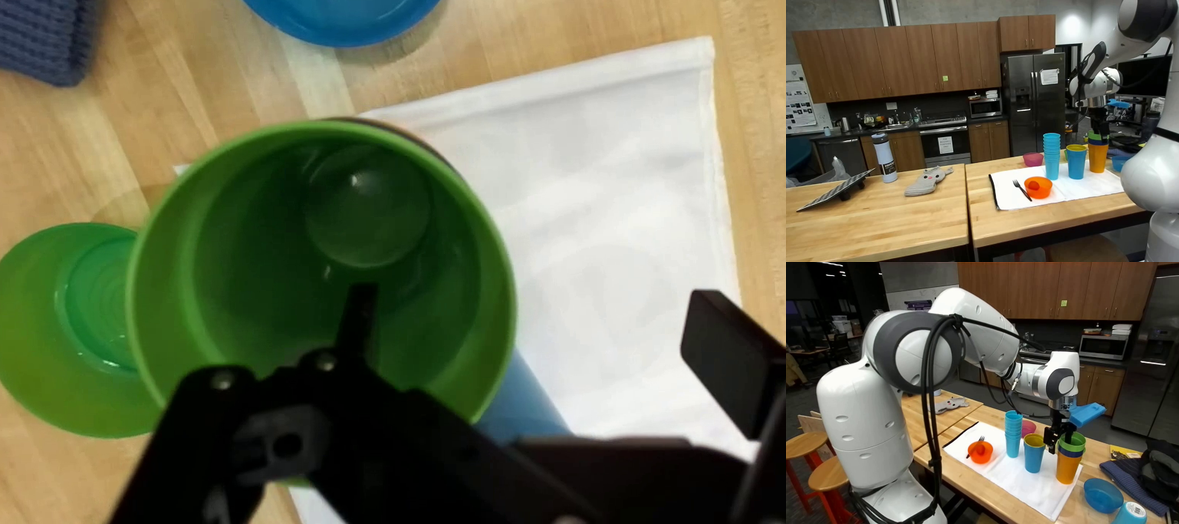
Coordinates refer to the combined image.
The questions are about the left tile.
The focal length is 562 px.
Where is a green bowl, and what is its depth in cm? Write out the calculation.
Position in the image: (40, 331)
Endpoints: (51, 227), (80, 435)
Span in the image = √((80 - 51)² + (435 - 227)²) = 210 px
Real span ≈ 11.4 cm
Depth = focal length × real span / span in the image = 562 × 11.4 / 210 = 30.5 cm
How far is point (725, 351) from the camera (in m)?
0.139
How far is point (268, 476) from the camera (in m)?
0.112
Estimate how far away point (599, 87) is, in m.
0.318
